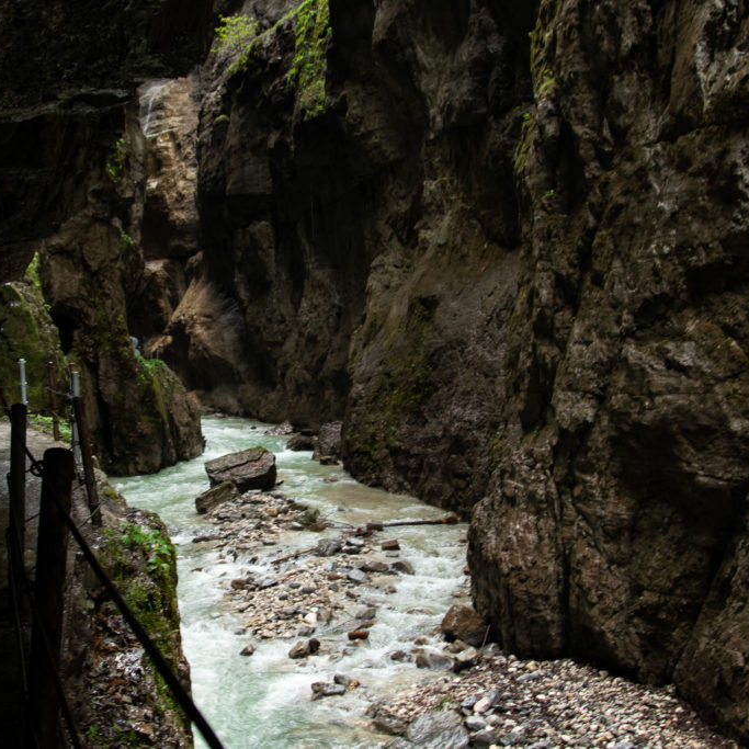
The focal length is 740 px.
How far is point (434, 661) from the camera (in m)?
7.340
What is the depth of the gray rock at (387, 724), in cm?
619.1
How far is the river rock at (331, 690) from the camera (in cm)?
697.7
